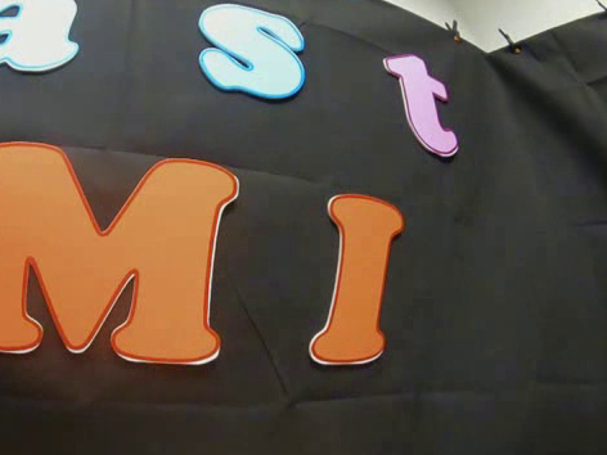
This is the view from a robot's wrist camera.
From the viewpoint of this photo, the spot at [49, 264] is 16.6 in away.
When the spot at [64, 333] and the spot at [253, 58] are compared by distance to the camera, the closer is the spot at [64, 333].
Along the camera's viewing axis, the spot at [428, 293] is 30.0 in out.
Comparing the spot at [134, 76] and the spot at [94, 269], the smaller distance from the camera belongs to the spot at [94, 269].
